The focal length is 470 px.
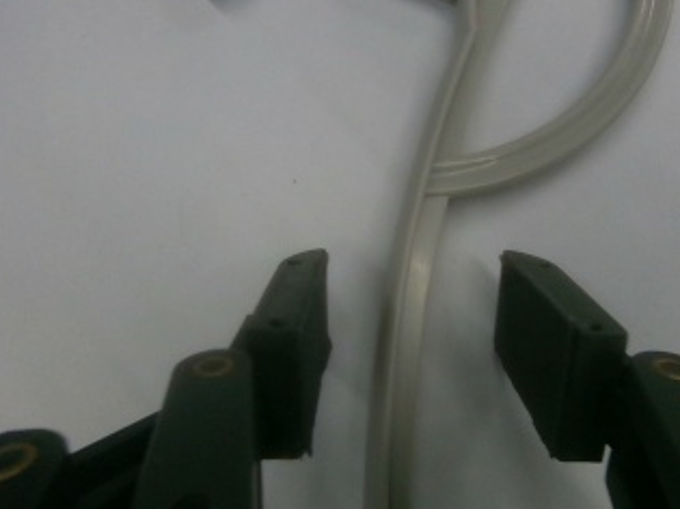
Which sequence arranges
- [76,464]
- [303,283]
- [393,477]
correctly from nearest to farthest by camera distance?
[76,464], [303,283], [393,477]

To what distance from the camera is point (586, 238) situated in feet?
0.370

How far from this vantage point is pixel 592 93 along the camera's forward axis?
118 millimetres

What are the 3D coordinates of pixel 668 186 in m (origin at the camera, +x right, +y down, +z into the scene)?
(0.084, -0.017, 0.114)

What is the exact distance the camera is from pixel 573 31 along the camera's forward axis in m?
0.125

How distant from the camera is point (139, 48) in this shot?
0.134 metres

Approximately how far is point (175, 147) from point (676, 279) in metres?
0.131

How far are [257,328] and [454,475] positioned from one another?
6.3 cm

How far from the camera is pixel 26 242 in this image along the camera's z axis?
0.124 m

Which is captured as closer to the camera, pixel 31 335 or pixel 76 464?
pixel 76 464

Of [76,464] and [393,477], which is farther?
[393,477]

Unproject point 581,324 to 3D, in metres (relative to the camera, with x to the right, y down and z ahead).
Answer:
(0.035, 0.010, 0.065)

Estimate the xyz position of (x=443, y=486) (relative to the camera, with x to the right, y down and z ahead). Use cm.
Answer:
(2.3, 5.2, 10.3)

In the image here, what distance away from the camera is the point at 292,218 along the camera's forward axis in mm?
120

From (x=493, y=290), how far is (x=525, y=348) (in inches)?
1.35

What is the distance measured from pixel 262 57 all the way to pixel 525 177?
7.8cm

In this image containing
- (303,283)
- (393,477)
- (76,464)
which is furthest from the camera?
(393,477)

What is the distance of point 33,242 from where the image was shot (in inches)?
4.87

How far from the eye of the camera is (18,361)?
0.117 metres

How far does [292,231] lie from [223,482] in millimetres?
76

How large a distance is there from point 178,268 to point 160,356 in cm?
2.2

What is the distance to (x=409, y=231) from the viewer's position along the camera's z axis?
0.113 m

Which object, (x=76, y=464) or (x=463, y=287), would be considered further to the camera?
(x=463, y=287)
